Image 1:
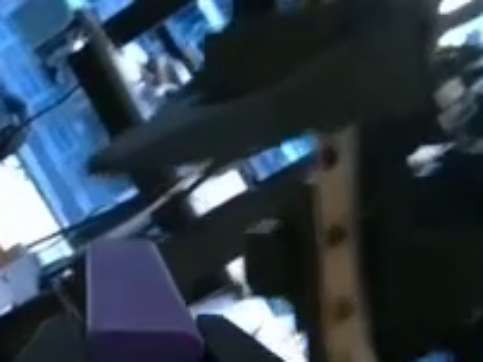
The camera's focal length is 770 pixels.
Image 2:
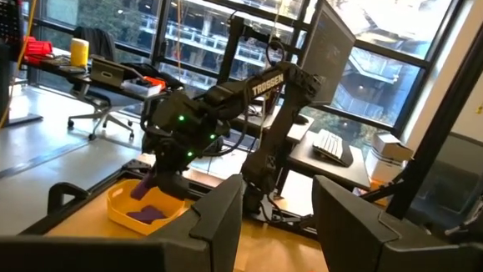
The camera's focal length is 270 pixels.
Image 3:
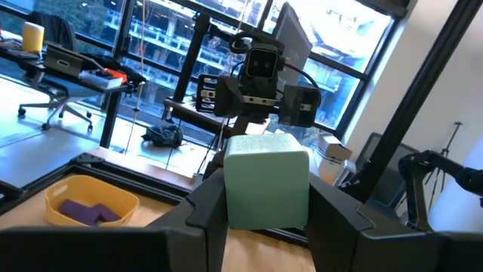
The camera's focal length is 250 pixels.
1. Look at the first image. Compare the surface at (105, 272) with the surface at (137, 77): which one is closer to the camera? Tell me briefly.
Closer: the surface at (105, 272)
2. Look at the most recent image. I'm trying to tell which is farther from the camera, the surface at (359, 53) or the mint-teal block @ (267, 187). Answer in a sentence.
The surface at (359, 53) is deeper.
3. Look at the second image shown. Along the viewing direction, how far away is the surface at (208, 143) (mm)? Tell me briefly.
Estimated at 533 millimetres.
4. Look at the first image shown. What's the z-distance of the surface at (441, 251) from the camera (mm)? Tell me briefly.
About 242 millimetres.
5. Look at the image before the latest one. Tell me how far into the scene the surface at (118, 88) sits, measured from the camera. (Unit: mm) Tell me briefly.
Roughly 2012 millimetres from the viewpoint.
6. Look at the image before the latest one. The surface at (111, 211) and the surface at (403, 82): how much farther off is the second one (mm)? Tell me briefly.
Approximately 2710 millimetres.
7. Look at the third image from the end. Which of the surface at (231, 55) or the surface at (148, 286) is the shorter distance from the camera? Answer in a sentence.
It looks like the surface at (148, 286) is nearer.
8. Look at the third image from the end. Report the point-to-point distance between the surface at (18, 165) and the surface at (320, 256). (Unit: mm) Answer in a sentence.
That's roughly 3180 millimetres.
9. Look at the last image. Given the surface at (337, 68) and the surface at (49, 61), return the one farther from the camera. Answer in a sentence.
The surface at (337, 68), it's more distant.
